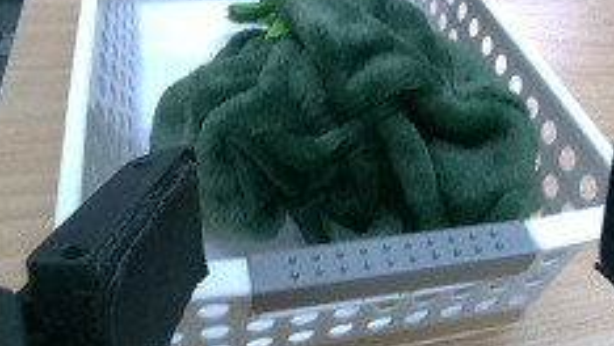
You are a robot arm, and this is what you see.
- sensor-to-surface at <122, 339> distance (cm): 7
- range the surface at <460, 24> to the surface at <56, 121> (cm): 20
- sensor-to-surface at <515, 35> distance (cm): 23
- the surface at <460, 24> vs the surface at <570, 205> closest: surface at <570, 205>
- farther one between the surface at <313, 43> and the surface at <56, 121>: surface at <56, 121>
